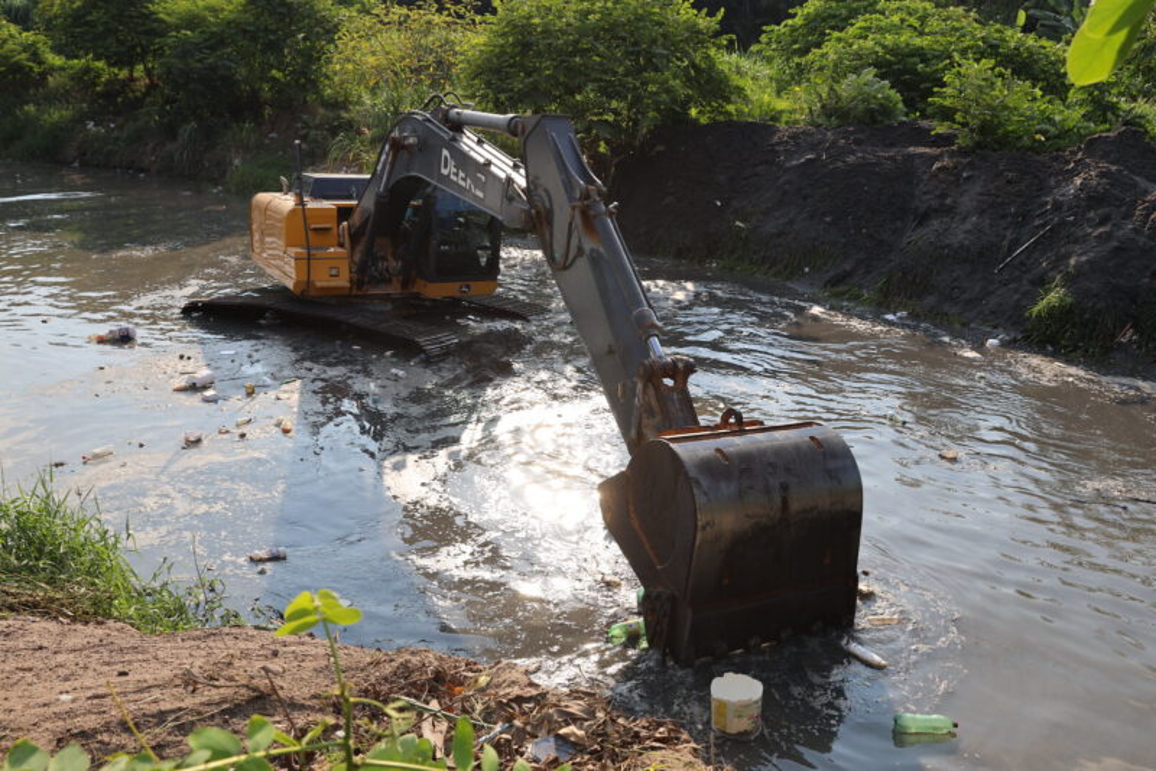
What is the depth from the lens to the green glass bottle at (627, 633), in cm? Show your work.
Edge pixels: (607, 633), (645, 633)
True size parallel to the image plane ≈ 19.6 cm
Size in the image = 645 − 607 = 38 px
Focal length ≈ 1030 px
Distance = focal length × true size ÷ size in the image = 1030 × 19.6 ÷ 38 = 531.3 cm
